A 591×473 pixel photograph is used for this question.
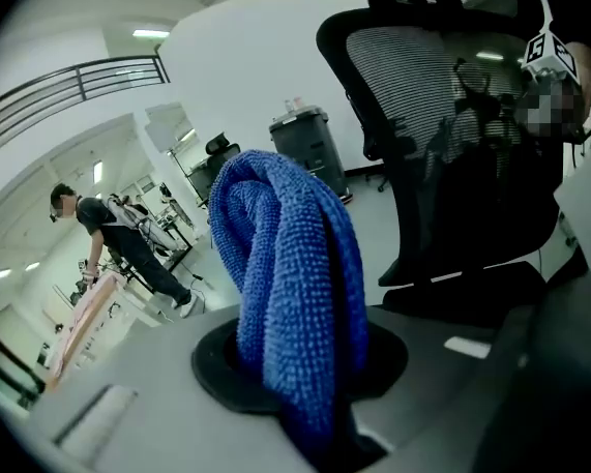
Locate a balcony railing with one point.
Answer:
(56, 83)

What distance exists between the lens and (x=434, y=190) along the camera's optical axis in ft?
0.59

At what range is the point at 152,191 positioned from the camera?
3.68 m

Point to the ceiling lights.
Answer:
[151, 34]

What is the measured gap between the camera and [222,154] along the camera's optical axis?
148.9 centimetres

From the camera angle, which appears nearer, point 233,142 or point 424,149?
point 424,149

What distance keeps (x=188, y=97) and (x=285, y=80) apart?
185.7cm

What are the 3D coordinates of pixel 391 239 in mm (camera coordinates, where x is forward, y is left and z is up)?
(1124, -761, -35)

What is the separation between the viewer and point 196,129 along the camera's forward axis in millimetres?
2227

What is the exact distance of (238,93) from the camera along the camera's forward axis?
1651 mm

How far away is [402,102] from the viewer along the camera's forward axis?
14.3cm

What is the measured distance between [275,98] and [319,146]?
1148 mm

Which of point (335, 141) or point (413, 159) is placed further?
point (335, 141)

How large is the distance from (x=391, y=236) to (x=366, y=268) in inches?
14.35

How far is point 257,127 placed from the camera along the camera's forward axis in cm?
197.7

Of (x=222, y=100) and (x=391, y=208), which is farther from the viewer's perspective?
(x=222, y=100)

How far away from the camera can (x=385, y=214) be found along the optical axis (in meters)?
1.33

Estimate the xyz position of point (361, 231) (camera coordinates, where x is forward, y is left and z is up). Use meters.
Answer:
(1.307, -0.580, 0.040)

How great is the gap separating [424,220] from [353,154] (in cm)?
206.6
